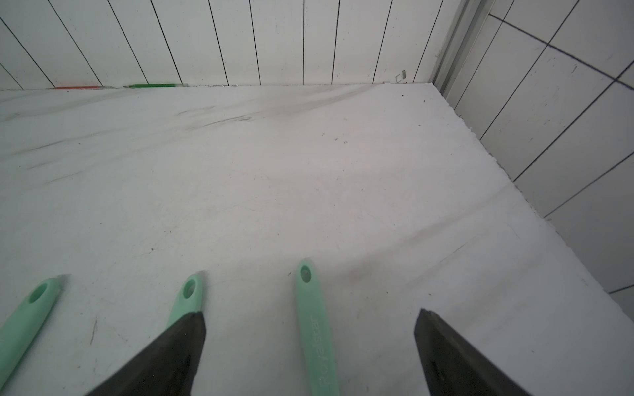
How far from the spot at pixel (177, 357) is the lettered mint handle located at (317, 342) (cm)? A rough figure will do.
9 centimeters.

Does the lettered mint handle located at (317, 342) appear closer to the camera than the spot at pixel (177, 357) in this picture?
No.

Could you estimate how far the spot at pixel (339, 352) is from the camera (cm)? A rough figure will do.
14 centimeters.

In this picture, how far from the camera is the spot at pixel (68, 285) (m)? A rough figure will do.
0.17 meters.

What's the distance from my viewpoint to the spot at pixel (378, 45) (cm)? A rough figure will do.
36 centimeters.

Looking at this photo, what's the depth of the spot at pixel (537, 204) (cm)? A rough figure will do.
24 centimeters.

